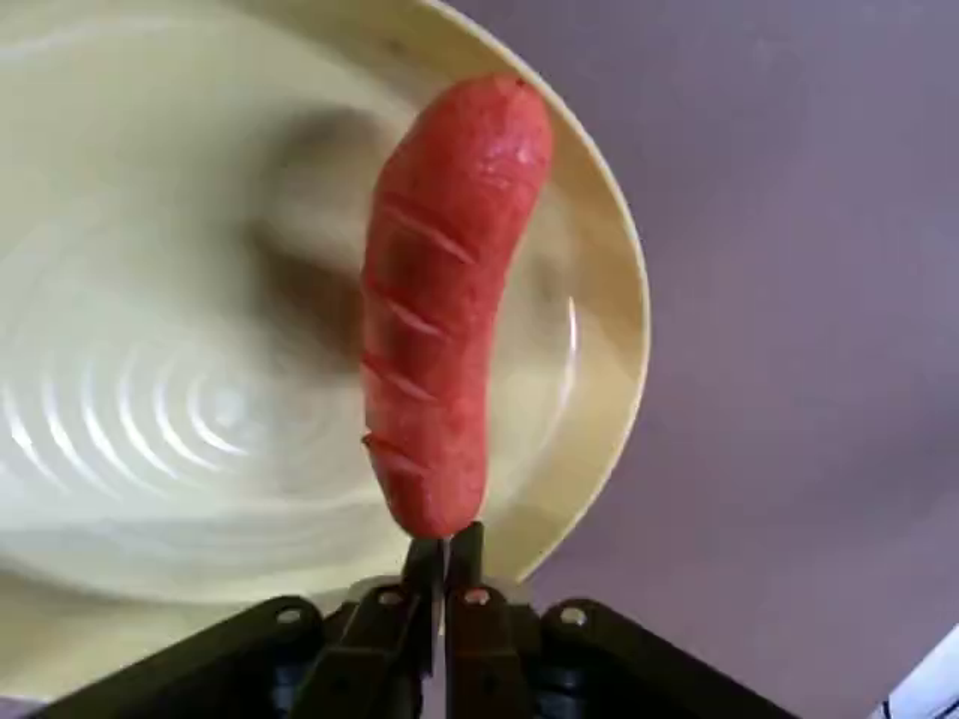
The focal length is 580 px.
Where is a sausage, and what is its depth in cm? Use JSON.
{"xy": [460, 180], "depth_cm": 8.5}
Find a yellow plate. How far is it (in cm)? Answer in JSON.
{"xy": [195, 146], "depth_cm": 10.5}
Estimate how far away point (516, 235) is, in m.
0.093
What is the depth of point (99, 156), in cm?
10.1
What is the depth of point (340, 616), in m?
0.107
